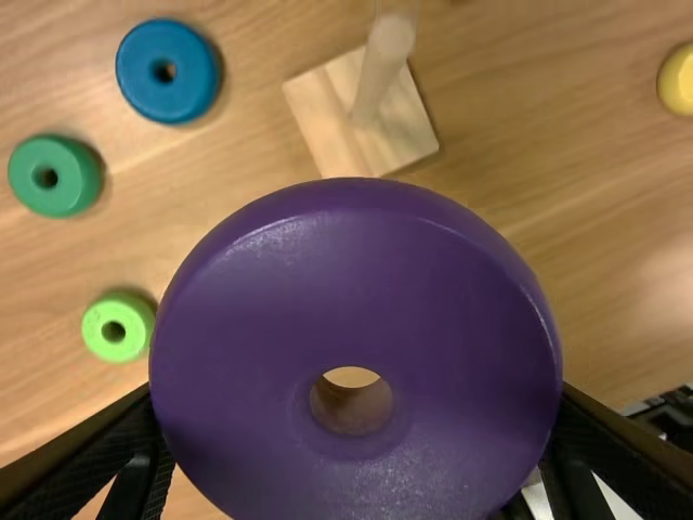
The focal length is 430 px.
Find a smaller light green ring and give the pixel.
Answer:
[117, 328]

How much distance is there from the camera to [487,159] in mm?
320

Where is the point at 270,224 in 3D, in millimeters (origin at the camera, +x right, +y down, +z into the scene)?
(-13, -5, 67)

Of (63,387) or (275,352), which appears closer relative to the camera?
(275,352)

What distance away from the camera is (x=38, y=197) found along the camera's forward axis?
0.292 metres

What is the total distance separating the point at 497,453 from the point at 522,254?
281mm

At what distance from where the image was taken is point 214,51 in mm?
297

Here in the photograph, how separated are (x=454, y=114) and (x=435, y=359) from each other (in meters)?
0.276

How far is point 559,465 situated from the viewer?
80 millimetres

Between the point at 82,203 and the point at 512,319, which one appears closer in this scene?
the point at 512,319

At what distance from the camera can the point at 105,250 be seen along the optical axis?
1.051 ft

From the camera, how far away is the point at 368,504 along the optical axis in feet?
0.267

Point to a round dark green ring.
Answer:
(54, 177)

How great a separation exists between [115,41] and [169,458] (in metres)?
0.311

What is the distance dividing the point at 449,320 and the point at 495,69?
29.3 centimetres

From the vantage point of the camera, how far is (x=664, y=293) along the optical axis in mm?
345

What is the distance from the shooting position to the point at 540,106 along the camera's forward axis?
1.029 feet

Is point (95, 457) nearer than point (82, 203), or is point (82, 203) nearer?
point (95, 457)

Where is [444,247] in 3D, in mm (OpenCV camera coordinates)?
(15, -2, 67)

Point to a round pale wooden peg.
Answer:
(379, 67)

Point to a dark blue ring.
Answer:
(168, 73)
